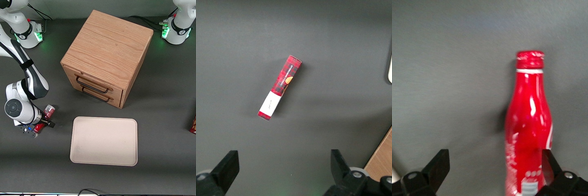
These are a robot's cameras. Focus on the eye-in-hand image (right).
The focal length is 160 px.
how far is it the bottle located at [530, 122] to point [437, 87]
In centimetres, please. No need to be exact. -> Around 11 cm.
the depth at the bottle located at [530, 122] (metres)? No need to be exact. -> 0.14 m.
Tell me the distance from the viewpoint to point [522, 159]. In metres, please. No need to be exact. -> About 0.15 m from the camera.
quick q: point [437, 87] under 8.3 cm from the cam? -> No
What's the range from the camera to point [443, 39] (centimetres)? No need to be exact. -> It's about 18 cm away.
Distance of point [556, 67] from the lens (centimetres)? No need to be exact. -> Maybe 18 cm.
